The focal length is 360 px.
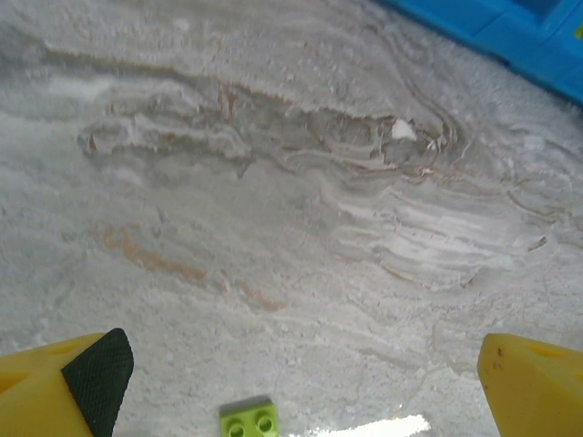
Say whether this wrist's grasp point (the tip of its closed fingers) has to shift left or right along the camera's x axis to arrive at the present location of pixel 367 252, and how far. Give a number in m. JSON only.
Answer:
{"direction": "right", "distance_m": 0.049}

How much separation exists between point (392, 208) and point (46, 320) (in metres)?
0.228

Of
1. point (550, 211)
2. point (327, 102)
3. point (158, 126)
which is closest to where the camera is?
point (158, 126)

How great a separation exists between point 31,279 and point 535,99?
0.416 meters

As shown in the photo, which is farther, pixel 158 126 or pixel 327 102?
pixel 327 102

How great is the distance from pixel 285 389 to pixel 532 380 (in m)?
0.172

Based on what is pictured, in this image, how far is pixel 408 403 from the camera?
238 millimetres

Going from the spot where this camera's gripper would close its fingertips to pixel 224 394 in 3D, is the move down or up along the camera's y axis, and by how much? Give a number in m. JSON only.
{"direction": "down", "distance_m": 0.068}

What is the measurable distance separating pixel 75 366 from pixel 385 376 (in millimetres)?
209

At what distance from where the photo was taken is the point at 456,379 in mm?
251

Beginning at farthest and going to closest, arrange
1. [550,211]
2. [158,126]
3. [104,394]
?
[550,211] > [158,126] > [104,394]

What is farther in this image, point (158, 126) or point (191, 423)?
point (158, 126)

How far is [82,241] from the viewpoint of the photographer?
0.205 metres

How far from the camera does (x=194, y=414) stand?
20.3 centimetres

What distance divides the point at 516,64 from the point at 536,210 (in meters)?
0.125

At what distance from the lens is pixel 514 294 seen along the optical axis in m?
0.278

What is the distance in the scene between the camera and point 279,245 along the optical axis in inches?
9.29

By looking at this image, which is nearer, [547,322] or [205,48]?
[205,48]

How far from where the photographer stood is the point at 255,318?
0.223 meters

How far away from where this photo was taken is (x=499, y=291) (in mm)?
275

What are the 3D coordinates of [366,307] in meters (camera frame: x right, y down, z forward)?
(0.048, 0.060, 0.244)

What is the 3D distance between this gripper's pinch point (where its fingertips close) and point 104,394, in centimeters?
4.8

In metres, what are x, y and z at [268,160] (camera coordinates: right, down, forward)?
(-0.019, -0.040, 0.246)

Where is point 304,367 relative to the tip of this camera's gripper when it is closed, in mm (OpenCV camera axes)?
(4, 59, 132)

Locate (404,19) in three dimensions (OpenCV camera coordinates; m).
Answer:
(0.093, -0.171, 0.304)

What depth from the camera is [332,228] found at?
248 millimetres

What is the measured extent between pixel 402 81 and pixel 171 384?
27.4 cm
